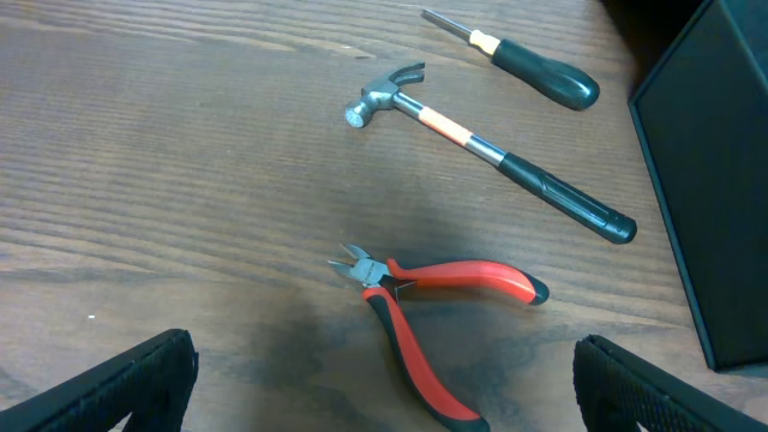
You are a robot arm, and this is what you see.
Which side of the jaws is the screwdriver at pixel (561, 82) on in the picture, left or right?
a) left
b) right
b
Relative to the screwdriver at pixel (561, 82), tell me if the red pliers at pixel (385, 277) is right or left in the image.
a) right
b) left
b
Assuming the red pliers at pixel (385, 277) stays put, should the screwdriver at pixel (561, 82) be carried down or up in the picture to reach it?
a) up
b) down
b
